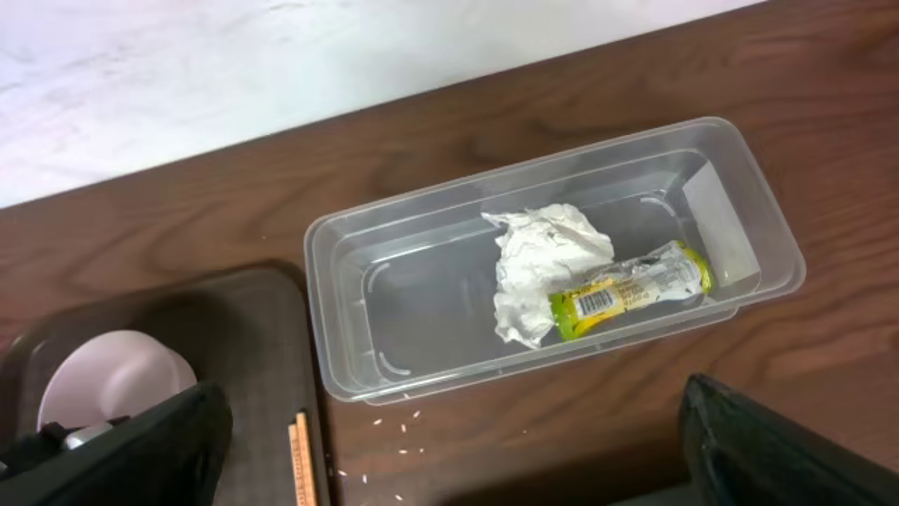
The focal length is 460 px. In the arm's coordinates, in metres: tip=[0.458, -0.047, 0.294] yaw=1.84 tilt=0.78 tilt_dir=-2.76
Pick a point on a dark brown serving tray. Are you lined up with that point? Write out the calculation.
Dark brown serving tray: at (226, 318)
Spot straight below the gripper: (488, 418)
Error right in the image ≈ -0.241 m
Error up in the image ≈ 0.086 m
Image right, in the arm's axes = (cos(yaw), sin(yaw)) = (cos(1.84), sin(1.84)) = (-0.266, 0.964)
Image up, in the arm's axes = (-sin(yaw), cos(yaw)) = (-0.964, -0.266)
Move = error right * image right + error up * image up = -0.241 * (-0.266, 0.964) + 0.086 * (-0.964, -0.266) = (-0.019, -0.255) m
New position = tip + move = (0.458, -0.047) + (-0.019, -0.255) = (0.439, -0.302) m
Distance to move = sqrt((-0.019)^2 + (-0.255)^2) = 0.256 m
Lined up (within 0.02 m)? 0.256 >= 0.02, so no
